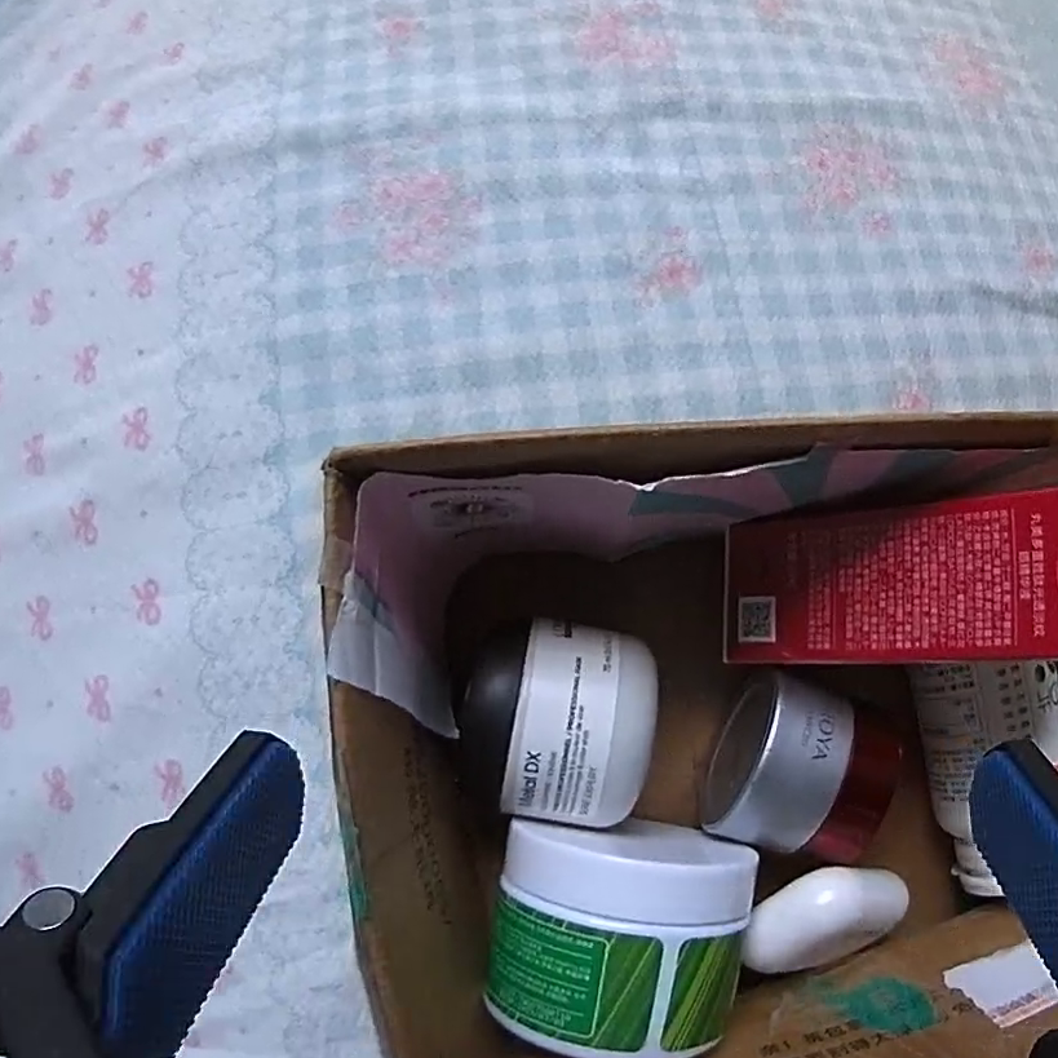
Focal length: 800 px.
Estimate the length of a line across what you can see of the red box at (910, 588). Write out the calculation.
True size ≈ 3.9 cm
Endpoints: (908, 508), (912, 661)
Apparent size = sqrt((912 - 908)^2 + (661 - 508)^2) = 153 px
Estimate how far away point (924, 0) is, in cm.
31.8
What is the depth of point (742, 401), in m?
0.264
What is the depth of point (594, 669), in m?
0.192
